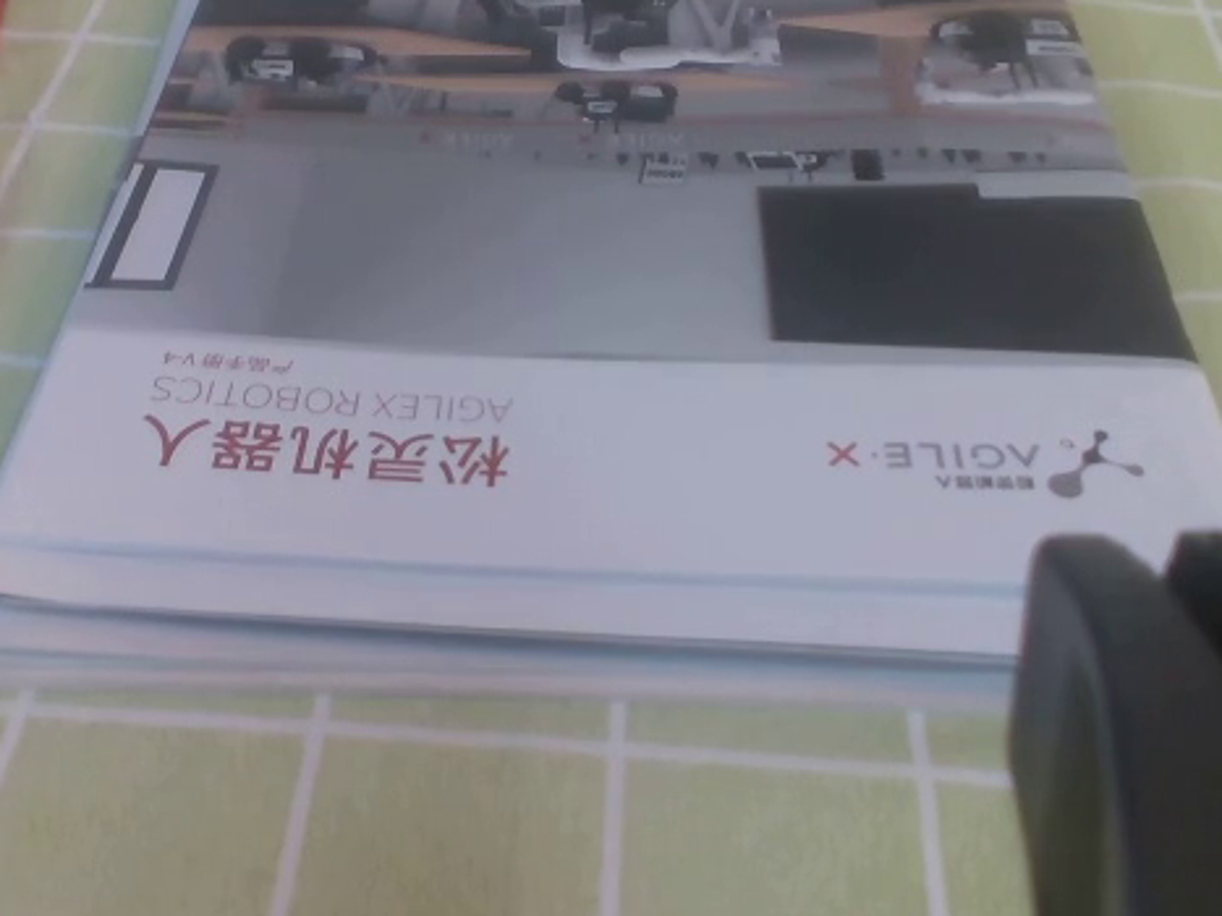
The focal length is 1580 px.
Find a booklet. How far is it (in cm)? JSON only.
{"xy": [611, 247], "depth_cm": 32.0}
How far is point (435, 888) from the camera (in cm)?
22.8
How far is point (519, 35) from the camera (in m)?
0.378
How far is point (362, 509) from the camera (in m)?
0.269
